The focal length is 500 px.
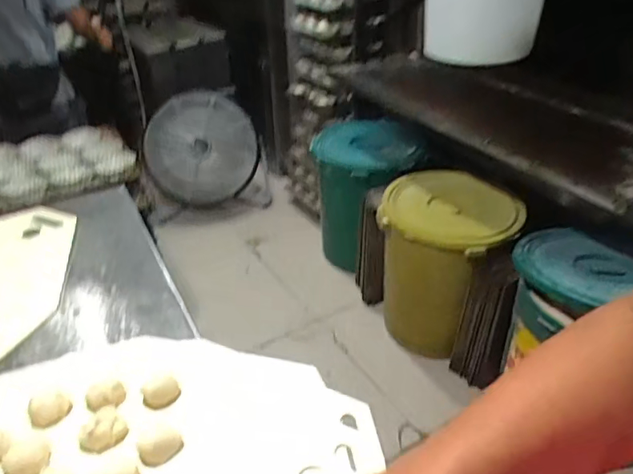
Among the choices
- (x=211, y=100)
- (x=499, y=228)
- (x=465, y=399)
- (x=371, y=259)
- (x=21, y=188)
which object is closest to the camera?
(x=21, y=188)

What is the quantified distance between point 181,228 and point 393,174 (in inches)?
38.72

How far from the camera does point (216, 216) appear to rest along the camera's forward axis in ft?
7.765

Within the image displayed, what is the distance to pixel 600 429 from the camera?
31.6 cm

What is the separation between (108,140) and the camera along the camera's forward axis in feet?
4.536

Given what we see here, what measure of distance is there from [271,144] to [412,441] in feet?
5.440

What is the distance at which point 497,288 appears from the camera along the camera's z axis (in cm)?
140.2

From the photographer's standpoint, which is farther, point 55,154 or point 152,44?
point 152,44

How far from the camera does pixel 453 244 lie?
141.5cm

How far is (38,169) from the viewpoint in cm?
124.1

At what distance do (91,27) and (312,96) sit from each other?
1.003m

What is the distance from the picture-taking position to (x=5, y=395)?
2.109 feet

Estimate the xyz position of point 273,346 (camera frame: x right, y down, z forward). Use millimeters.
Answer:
(-153, 390, 1776)

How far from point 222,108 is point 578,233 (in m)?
1.762

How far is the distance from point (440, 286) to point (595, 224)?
0.471 meters

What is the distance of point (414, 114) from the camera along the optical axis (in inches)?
58.76

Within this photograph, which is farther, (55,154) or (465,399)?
(465,399)

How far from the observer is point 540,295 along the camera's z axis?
1202 millimetres

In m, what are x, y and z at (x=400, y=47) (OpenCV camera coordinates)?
(0.447, -1.011, 2.659)

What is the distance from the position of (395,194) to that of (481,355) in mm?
575

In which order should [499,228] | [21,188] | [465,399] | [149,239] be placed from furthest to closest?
[465,399], [499,228], [21,188], [149,239]

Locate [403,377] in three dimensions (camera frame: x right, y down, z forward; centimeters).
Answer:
(28.9, 46.7, 165.7)

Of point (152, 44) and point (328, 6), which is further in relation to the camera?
point (152, 44)
